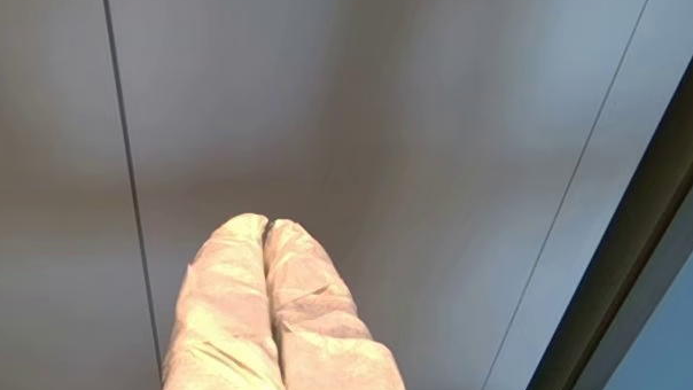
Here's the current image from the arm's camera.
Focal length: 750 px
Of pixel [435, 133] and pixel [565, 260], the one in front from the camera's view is pixel [435, 133].
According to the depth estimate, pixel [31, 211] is 71.6 centimeters from the camera.
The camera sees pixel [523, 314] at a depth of 101.9 centimeters.
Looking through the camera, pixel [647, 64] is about 78.6 centimeters away.
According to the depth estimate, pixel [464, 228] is 88.1 centimeters from the camera.
